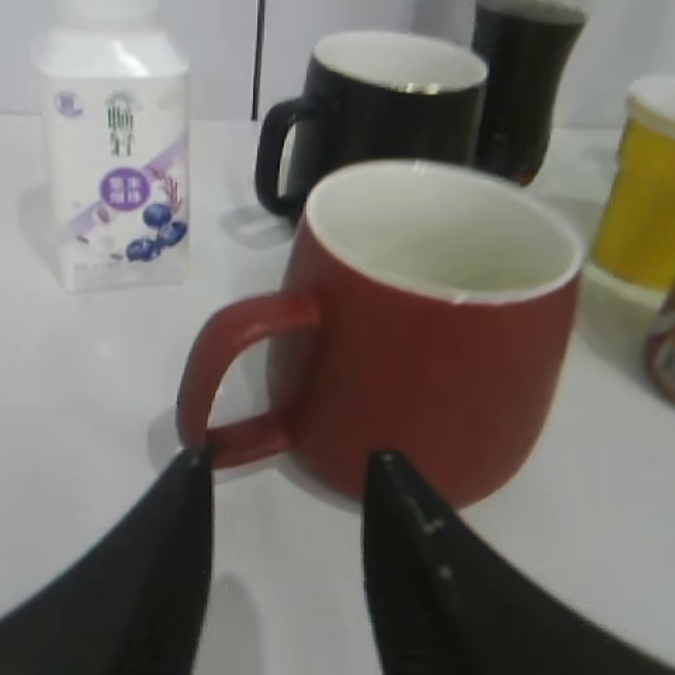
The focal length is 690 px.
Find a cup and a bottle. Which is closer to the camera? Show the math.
Cup: pixel (418, 322), depth ≈ 17.3 cm
Bottle: pixel (108, 63), depth ≈ 24.5 cm
Compare the depths: 17.3 < 24.5
Answer: cup
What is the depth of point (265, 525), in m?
0.21
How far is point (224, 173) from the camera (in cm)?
39.8
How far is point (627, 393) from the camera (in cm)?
27.1
